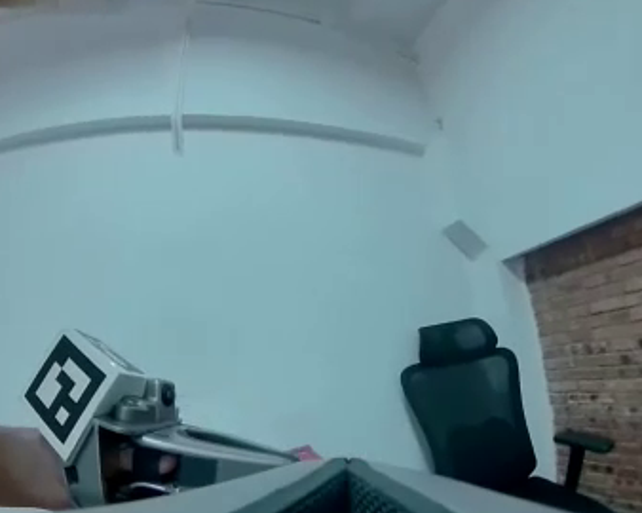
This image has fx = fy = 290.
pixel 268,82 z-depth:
133.5 cm
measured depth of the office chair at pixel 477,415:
89.2 cm
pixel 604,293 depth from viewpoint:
88.9 cm
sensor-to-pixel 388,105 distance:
155.1 cm
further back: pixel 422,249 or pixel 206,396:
pixel 422,249
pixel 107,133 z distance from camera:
106.5 cm
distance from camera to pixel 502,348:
102.3 cm
